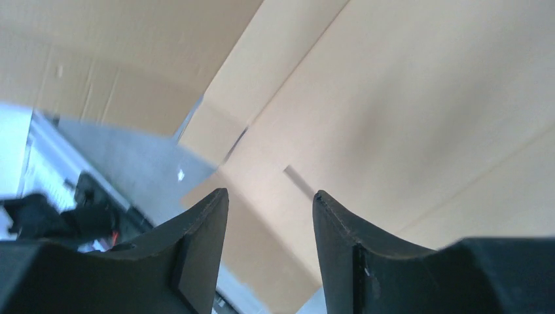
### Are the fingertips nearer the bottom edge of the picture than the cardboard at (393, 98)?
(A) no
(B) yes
B

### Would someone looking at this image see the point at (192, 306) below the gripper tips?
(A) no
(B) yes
B

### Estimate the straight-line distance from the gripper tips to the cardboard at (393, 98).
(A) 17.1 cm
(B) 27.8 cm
A

